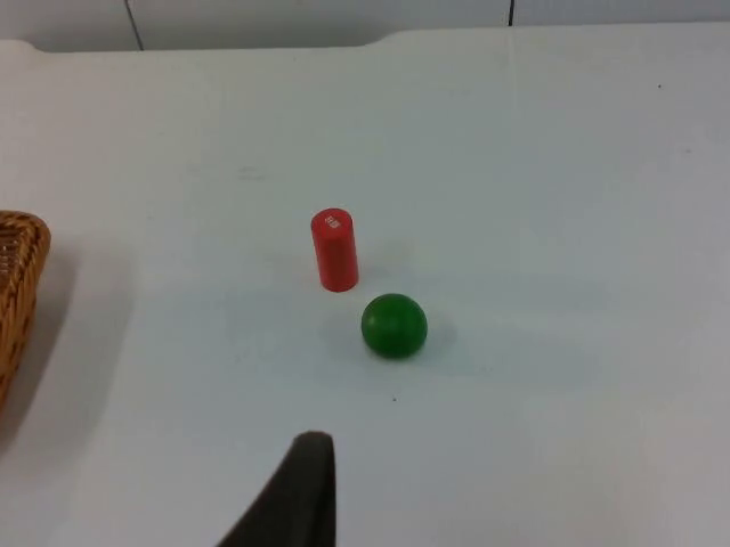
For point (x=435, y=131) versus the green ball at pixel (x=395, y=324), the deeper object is point (x=435, y=131).
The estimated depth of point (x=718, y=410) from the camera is 428 mm.
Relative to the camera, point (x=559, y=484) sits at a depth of 404 mm.
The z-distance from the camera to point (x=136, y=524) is 406 mm.
